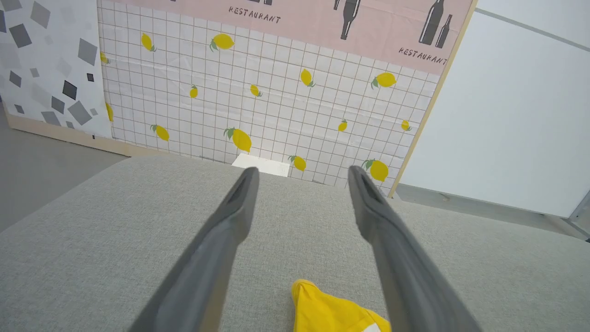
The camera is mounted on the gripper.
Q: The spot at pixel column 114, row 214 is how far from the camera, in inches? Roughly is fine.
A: 11 inches
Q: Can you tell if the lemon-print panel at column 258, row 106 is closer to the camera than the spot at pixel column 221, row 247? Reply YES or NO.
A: NO
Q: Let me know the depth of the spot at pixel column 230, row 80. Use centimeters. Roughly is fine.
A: 86 centimeters
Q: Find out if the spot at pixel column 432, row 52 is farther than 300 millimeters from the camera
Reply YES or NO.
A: YES
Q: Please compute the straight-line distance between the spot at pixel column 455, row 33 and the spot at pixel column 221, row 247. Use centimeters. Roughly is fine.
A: 100 centimeters
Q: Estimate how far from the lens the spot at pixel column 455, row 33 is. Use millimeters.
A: 746 millimeters
